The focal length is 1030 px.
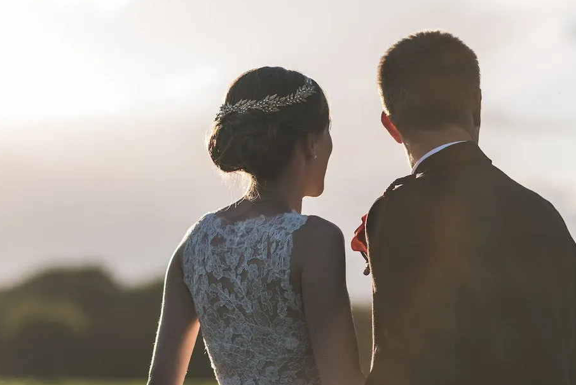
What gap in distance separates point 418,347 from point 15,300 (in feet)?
106

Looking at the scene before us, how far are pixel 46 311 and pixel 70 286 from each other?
2.24 metres

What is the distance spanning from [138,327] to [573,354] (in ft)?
95.7

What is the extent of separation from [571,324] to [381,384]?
746mm

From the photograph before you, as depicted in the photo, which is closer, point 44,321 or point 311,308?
point 311,308

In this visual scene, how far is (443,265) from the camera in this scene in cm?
337

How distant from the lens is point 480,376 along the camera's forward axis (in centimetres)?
347

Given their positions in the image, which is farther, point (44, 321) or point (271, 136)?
point (44, 321)

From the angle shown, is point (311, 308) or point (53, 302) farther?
point (53, 302)

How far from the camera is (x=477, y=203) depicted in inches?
137

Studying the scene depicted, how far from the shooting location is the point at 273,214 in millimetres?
3822

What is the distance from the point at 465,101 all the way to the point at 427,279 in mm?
686

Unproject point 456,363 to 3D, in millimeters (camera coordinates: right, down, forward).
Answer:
(559, 566, 3456)

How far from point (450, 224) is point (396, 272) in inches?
9.5

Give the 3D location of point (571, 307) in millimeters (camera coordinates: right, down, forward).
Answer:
(982, 396, 3607)

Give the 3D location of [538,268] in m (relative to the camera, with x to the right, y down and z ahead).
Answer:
(0.84, 0.26, 3.50)

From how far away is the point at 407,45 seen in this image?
3.69 m

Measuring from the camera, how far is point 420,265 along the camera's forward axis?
3.36m

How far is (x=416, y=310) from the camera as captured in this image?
3331 millimetres

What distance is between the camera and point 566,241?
3.58 meters

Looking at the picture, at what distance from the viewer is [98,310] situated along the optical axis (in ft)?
109
